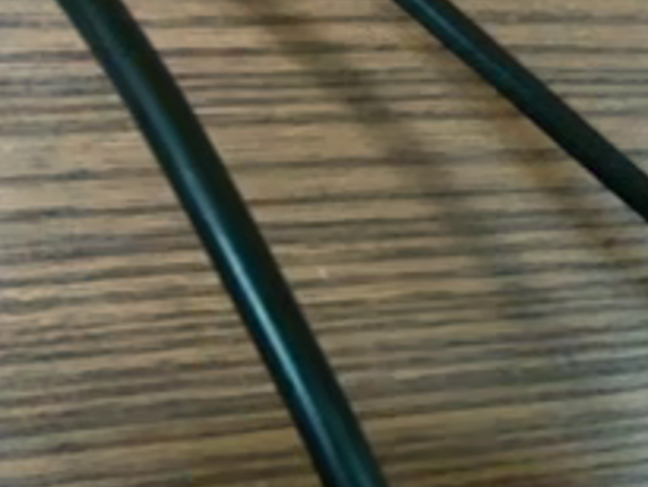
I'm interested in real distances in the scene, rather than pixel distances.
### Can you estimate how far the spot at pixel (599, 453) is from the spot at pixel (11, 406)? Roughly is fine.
59 millimeters.

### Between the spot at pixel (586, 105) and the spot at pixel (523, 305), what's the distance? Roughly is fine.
22 millimeters.

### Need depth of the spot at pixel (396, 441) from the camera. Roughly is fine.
105 millimeters.

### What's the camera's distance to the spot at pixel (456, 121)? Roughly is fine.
103 millimeters.

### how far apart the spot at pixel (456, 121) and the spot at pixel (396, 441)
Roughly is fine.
33 millimeters.

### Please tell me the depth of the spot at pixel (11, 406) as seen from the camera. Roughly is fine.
100 millimeters.

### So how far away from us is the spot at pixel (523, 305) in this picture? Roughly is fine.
105 millimeters.

